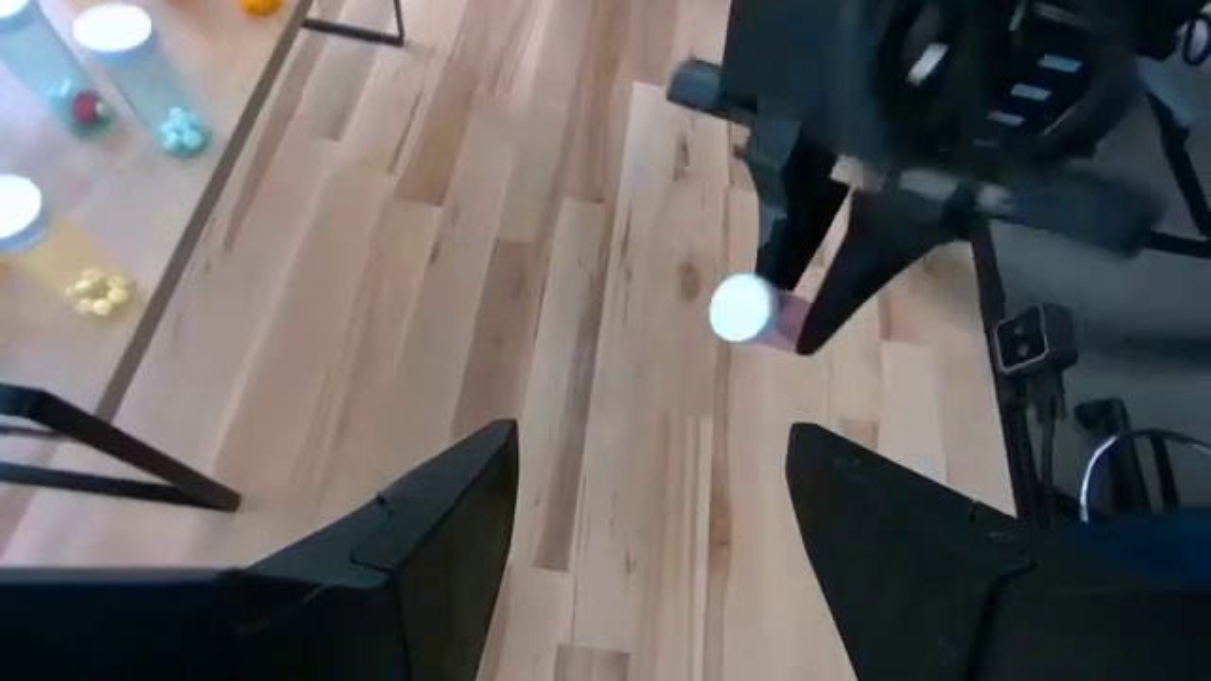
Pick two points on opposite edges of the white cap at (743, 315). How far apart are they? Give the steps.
Real span ≈ 2.8 cm
Edge pixels: (743, 275), (743, 341)
Span in the image = 341 − 275 = 66 px
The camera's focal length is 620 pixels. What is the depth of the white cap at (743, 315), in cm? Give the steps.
Depth = focal length × real span ÷ span in the image = 620 × 2.8 ÷ 66 = 26.3 cm
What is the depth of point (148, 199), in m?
0.277
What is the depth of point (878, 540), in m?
0.078
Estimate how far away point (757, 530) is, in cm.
40.9
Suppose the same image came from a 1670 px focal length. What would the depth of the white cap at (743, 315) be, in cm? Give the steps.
Depth = focal length × real span ÷ span in the image = 1670 × 2.8 ÷ 66 = 70.8 cm
